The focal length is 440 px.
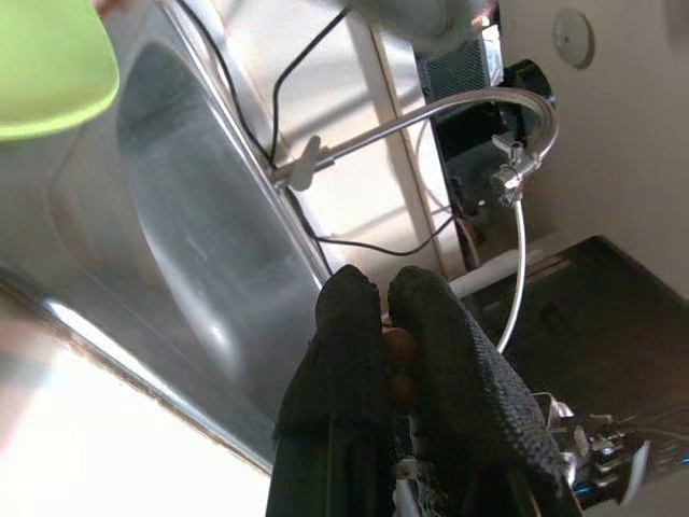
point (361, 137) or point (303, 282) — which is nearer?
point (361, 137)

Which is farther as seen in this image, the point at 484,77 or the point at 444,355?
the point at 484,77

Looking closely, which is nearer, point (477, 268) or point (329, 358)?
point (329, 358)

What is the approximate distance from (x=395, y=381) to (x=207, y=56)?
497 mm

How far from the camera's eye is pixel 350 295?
0.284ft

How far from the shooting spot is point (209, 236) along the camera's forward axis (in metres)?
0.552

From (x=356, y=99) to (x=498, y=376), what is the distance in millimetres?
590

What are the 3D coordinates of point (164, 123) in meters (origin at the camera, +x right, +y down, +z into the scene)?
(-0.188, -0.138, 0.443)

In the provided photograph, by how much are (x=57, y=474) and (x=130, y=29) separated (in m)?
0.279

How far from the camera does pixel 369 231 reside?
76.9 centimetres

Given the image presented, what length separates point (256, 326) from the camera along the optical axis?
0.631 meters

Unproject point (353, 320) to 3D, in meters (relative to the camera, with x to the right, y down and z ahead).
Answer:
(0.001, 0.011, 0.076)

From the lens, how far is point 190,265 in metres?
0.565

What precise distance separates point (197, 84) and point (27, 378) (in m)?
0.400

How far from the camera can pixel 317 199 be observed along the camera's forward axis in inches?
27.29

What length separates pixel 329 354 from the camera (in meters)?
0.068

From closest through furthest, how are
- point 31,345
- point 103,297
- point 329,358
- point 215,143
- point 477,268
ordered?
point 329,358, point 31,345, point 103,297, point 215,143, point 477,268

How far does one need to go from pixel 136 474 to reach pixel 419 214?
2.282ft

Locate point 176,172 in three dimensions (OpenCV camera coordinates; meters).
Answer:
(-0.192, -0.095, 0.484)

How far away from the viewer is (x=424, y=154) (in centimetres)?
66.1

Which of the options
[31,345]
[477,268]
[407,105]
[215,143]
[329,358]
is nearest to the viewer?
[329,358]

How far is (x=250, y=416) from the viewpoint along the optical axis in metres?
0.182

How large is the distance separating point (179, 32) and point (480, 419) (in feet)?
1.456
